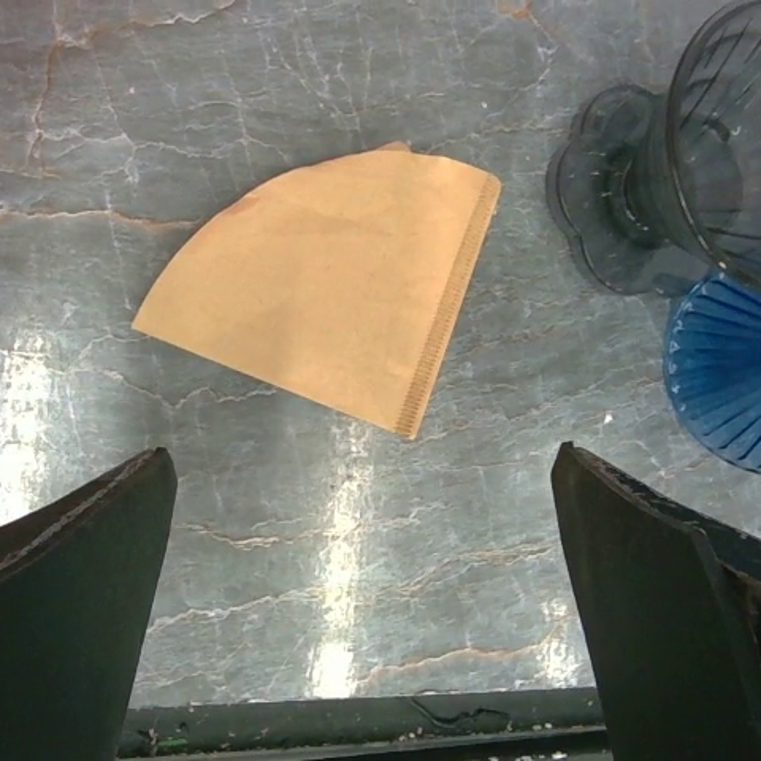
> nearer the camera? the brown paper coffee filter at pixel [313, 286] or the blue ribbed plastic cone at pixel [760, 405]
The brown paper coffee filter
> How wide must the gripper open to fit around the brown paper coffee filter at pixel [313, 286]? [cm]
About 10.3cm
